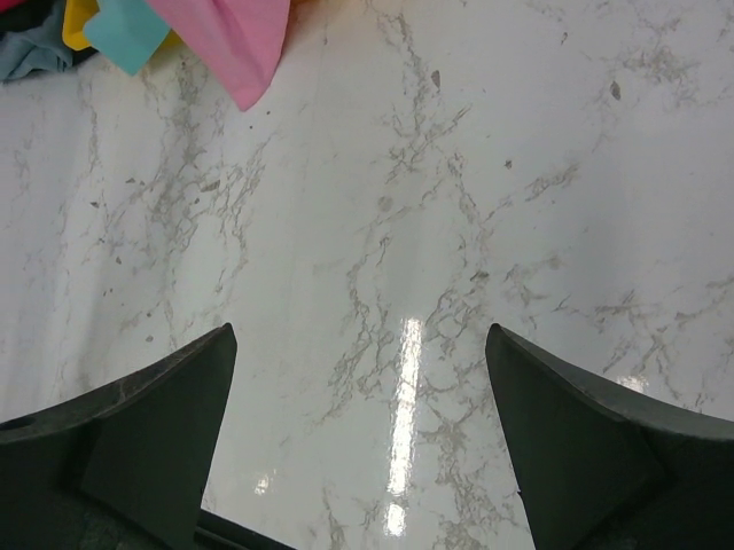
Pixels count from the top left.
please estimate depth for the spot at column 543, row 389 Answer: about 10.3 cm
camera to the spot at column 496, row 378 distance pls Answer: about 14.1 cm
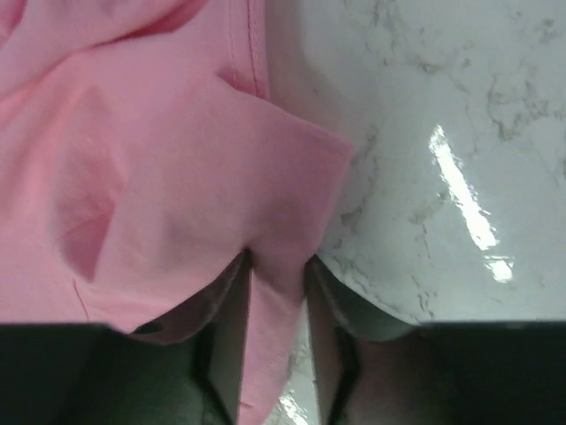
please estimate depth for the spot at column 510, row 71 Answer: about 11.0 cm
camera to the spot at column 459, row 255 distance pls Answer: about 13.3 cm
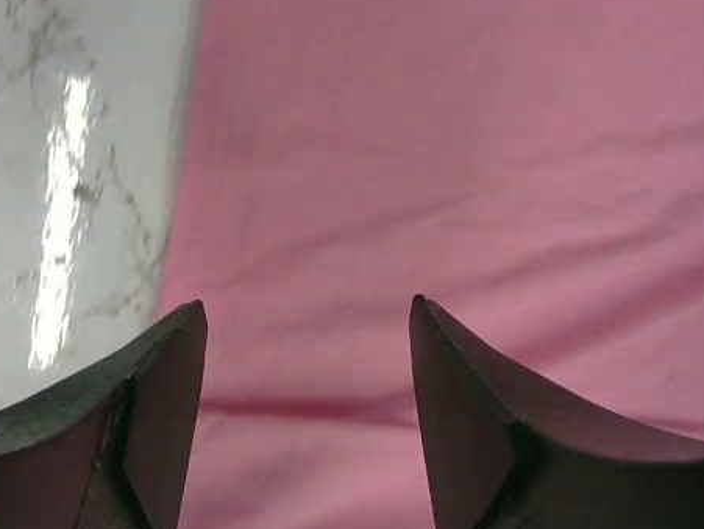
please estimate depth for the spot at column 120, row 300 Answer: about 23.9 cm
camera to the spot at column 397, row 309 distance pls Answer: about 27.1 cm
